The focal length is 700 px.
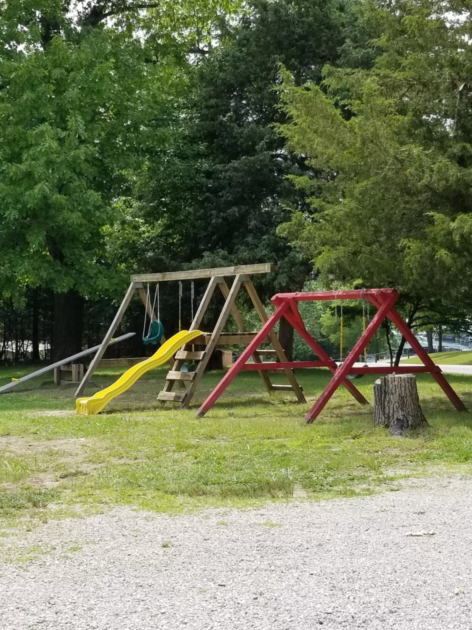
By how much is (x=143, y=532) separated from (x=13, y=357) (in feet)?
88.4

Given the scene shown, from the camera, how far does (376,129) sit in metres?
9.59

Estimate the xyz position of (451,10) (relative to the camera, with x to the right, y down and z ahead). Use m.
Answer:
(3.22, -4.55, 10.52)

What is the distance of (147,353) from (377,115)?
61.7ft

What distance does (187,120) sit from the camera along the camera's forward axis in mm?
22125

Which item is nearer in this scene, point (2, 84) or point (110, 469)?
point (110, 469)

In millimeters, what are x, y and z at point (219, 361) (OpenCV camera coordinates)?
(-546, 1501, 22750)

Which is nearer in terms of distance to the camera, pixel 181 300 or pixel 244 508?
pixel 244 508

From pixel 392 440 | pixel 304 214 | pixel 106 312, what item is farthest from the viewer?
pixel 106 312

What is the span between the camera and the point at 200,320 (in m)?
12.8

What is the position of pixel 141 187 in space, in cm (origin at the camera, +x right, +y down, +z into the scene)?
(-291, -393, 2167)

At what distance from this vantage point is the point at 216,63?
2195 centimetres

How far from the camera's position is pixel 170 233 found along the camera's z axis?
72.3ft

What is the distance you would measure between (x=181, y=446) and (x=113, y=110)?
1388cm

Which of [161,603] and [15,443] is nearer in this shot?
[161,603]

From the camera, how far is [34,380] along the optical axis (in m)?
20.2

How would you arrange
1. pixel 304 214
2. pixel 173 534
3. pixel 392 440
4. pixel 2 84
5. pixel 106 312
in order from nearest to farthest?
pixel 173 534
pixel 392 440
pixel 304 214
pixel 2 84
pixel 106 312

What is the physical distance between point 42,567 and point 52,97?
630 inches

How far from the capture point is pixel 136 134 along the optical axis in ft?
64.3

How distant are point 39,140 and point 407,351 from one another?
5268 centimetres

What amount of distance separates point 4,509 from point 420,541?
2.91 meters

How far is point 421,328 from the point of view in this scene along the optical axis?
24312 millimetres

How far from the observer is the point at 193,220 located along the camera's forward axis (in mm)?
21141
